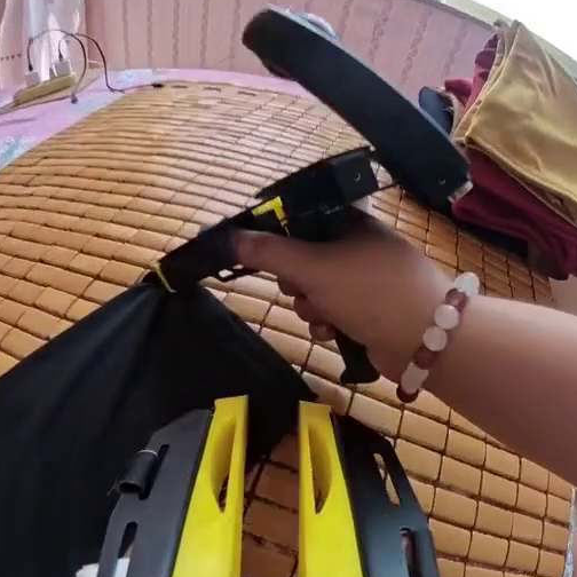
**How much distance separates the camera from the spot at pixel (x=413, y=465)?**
Maybe 19.4 centimeters.

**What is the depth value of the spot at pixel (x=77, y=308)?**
Close to 24.5 centimeters.

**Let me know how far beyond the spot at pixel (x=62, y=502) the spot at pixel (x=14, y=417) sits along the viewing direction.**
It's 2.9 centimeters deeper.

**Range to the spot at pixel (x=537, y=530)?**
It's about 16.8 centimeters away.

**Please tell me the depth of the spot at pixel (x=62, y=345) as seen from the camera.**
Around 21.3 centimeters.

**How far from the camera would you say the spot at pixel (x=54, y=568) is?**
Its depth is about 10.8 centimeters.

